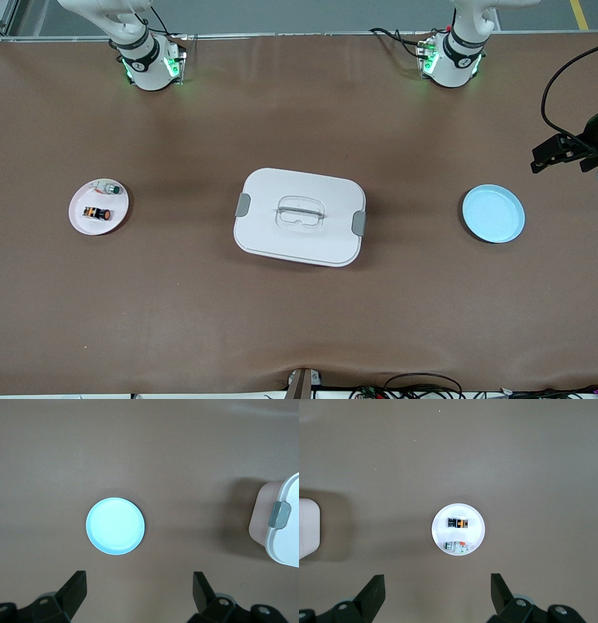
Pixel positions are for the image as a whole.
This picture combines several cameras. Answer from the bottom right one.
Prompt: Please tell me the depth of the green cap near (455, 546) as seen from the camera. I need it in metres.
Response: 0.630 metres

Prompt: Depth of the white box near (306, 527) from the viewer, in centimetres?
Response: 55.2 centimetres

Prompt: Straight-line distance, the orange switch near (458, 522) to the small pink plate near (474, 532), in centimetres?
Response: 7.4 centimetres

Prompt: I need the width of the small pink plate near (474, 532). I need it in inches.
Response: 7.3 inches

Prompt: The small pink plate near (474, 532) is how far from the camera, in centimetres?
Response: 64.3 centimetres

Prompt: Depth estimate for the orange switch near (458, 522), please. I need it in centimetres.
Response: 61.8 centimetres

